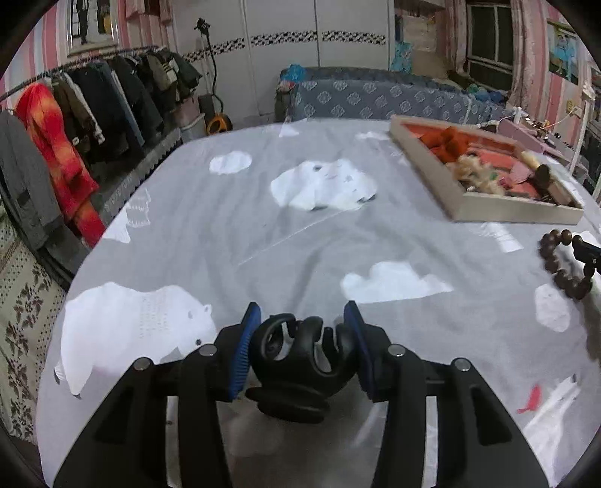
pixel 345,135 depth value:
34 centimeters
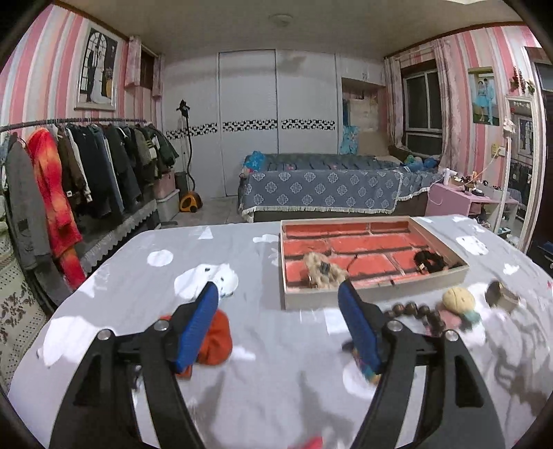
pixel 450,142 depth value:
173 centimeters
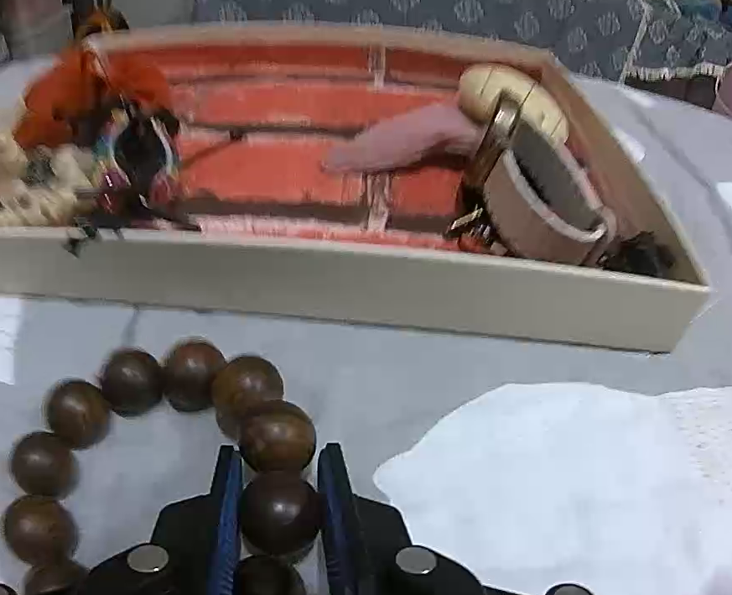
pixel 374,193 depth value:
23 centimeters
